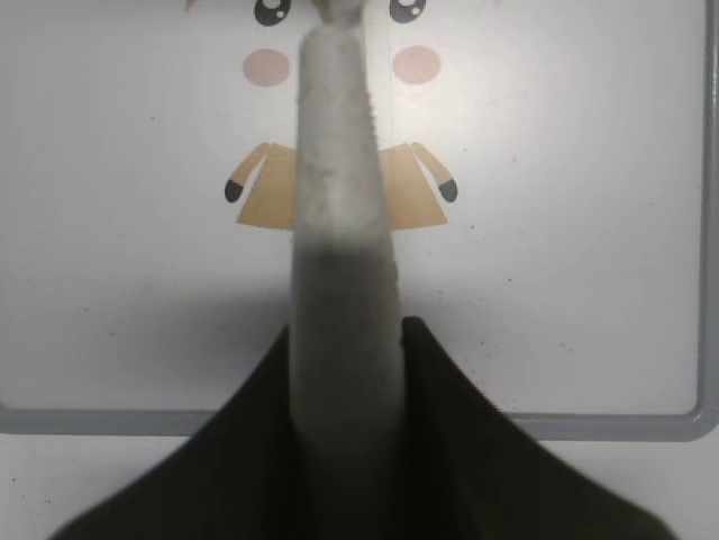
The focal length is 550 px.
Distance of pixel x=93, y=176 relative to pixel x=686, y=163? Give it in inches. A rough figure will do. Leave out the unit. 7
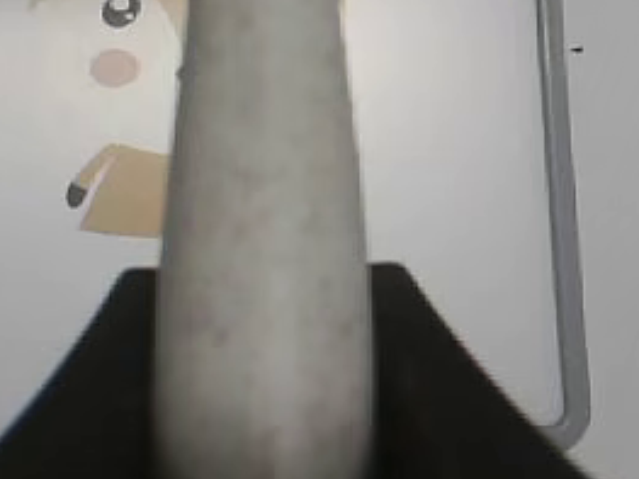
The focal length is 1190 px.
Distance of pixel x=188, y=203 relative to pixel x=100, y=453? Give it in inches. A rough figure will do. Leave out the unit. 1
